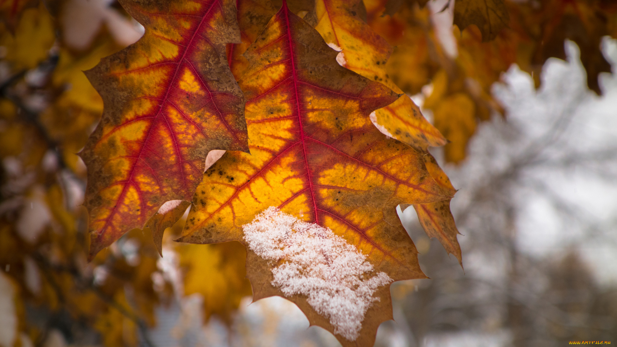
The range from the camera to the point at (x=385, y=155) is 15.2 centimeters.
The scene depth at the orange leaf @ (x=439, y=212) is 16.8 centimeters.
Measured point to point, the point at (x=339, y=155) and the orange leaf @ (x=439, y=212) are 5.0 centimeters apart.
Measured in 3D, the distance from the point at (x=347, y=104) to the point at (x=119, y=101) is 8.3 centimeters.
The scene depth at the point at (x=119, y=101) is 14.5 centimeters.
Looking through the camera, the point at (x=339, y=155) is about 15.4 centimeters away.
